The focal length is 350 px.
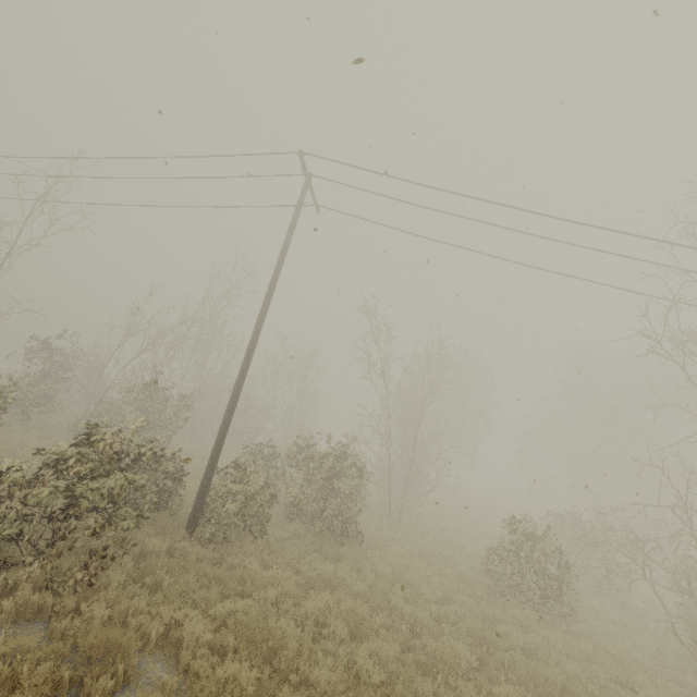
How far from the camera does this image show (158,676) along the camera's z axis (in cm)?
512

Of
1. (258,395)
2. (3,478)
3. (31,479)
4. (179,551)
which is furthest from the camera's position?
(258,395)

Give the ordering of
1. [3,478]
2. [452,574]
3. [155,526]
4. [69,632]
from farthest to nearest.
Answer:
1. [452,574]
2. [155,526]
3. [3,478]
4. [69,632]

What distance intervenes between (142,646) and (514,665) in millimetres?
7473

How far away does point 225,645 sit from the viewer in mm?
5992

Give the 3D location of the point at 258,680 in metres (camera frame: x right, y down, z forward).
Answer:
(-1.50, 5.55, 5.83)

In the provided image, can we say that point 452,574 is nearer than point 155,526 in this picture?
No

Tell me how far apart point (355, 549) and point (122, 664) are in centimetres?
803

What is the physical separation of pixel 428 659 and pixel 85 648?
6.33 metres

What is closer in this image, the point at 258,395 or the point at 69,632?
the point at 69,632

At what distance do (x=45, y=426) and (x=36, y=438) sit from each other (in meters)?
3.48

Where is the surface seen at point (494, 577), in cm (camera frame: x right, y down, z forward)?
(502, 786, 1195)

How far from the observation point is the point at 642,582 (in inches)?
705

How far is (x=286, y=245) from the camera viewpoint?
11.7 m

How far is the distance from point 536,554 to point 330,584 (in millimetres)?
6730

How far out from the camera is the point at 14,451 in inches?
506

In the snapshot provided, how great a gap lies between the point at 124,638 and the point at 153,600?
2373 millimetres

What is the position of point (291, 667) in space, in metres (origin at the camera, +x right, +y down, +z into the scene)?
(-0.97, 5.39, 5.90)

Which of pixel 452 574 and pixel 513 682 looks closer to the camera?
pixel 513 682

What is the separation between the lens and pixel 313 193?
1264 cm

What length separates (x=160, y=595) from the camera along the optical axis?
713 centimetres

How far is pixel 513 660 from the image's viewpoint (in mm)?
7523

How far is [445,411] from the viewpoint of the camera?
3281 cm
